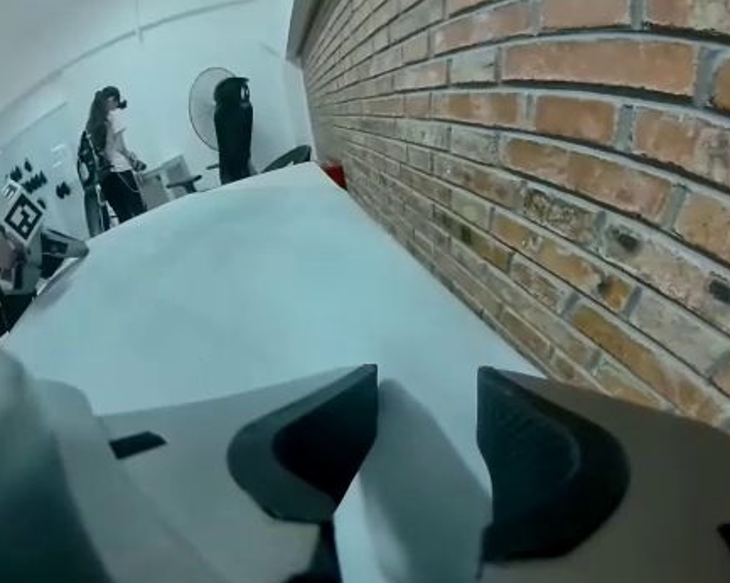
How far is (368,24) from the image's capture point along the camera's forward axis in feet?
1.673

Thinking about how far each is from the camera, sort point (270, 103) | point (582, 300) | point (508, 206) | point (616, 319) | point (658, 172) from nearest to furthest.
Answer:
point (658, 172) < point (616, 319) < point (582, 300) < point (508, 206) < point (270, 103)

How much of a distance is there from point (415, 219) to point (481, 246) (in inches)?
11.44

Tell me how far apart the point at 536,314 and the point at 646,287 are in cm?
19.6

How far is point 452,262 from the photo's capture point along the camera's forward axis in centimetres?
58.0

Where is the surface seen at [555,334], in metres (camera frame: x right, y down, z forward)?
(0.295, 0.080, 0.333)

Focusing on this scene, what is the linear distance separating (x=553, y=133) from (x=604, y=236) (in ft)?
0.455

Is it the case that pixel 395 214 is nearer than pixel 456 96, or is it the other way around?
pixel 456 96

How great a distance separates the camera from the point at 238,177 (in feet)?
5.180

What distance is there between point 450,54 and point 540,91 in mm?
205

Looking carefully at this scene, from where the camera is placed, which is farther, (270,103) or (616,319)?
(270,103)

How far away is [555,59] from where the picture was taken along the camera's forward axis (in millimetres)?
155

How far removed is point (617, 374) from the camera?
9.26 inches

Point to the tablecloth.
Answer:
(260, 277)

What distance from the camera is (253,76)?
81.87 inches

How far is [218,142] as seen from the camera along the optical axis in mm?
1350

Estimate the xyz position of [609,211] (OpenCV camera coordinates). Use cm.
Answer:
(25.6, -7.8, 18.2)

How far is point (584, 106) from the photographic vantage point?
0.155m
